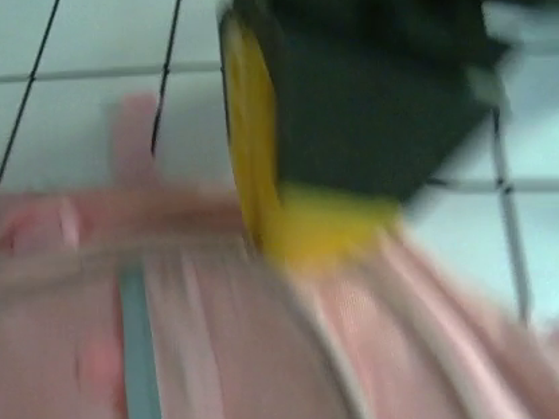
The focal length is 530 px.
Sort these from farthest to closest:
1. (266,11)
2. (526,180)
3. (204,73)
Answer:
(204,73)
(526,180)
(266,11)

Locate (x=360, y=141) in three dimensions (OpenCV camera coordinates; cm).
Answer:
(1.8, -1.5, 12.2)

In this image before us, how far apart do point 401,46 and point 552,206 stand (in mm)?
211

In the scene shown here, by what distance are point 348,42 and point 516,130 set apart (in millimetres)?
238

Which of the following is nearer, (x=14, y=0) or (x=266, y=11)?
(x=266, y=11)

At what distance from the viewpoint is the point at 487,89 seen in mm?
128

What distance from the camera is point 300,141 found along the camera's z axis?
0.386 feet

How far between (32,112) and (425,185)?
30.8 centimetres

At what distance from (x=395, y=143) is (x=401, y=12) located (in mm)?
27

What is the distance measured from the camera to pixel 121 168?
322 millimetres

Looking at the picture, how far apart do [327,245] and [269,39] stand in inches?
2.22

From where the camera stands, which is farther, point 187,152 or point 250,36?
point 187,152

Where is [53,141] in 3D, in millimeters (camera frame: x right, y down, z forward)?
(-149, -45, 340)

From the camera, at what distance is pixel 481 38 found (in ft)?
0.411

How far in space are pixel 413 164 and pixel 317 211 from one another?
2.5 centimetres

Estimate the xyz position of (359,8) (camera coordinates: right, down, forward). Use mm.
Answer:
(16, -42, 117)

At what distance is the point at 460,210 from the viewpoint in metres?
0.295

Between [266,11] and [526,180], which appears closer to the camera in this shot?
[266,11]

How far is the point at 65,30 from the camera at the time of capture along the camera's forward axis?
0.396 metres

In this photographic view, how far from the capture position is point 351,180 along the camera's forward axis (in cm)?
12.6

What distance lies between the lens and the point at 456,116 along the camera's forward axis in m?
0.126

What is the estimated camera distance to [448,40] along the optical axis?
12.3 centimetres

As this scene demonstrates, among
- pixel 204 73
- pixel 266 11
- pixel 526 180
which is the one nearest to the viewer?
pixel 266 11
